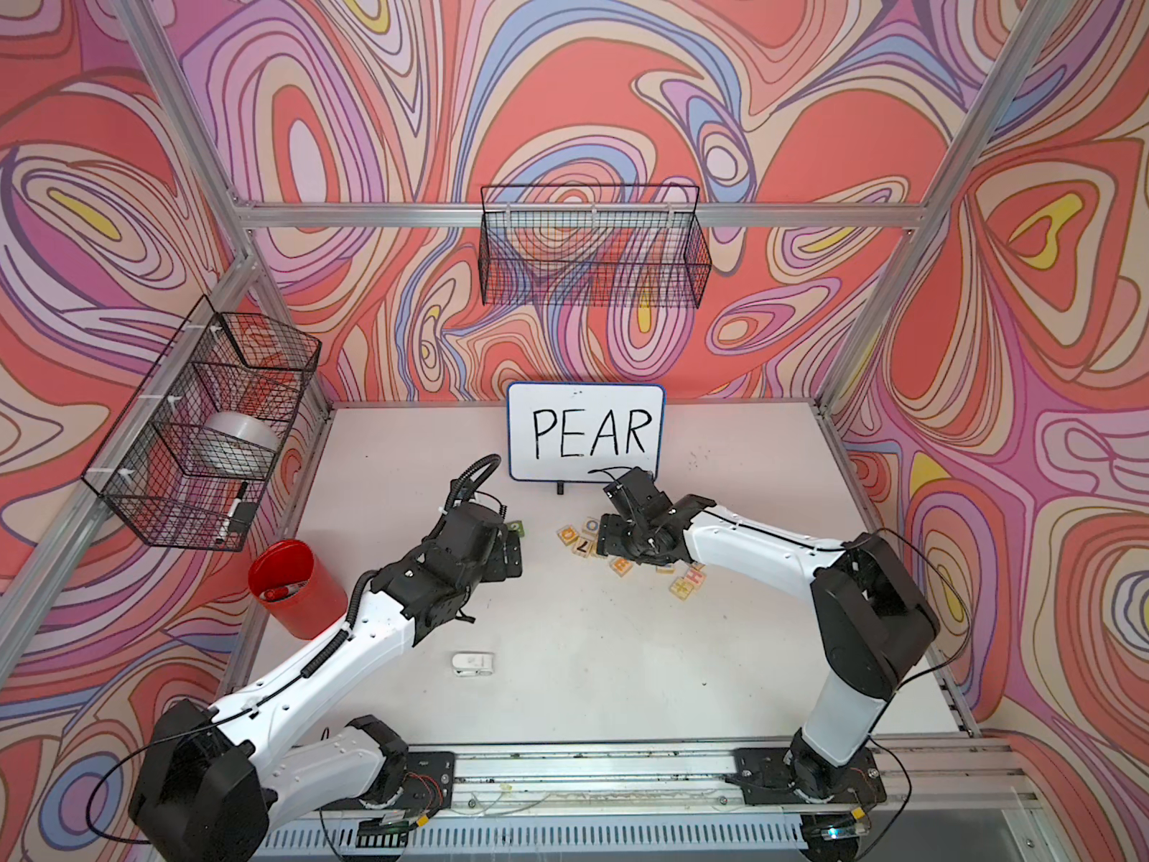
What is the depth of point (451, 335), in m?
1.13
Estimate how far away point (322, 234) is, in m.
0.95
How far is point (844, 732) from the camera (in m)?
0.59
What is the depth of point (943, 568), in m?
0.90
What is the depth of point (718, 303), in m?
1.07
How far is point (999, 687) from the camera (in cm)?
79.0
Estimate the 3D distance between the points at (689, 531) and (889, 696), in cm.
24.6
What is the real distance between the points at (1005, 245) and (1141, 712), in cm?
62.5
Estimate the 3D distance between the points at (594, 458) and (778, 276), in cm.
50.7
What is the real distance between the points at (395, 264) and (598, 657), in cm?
80.1
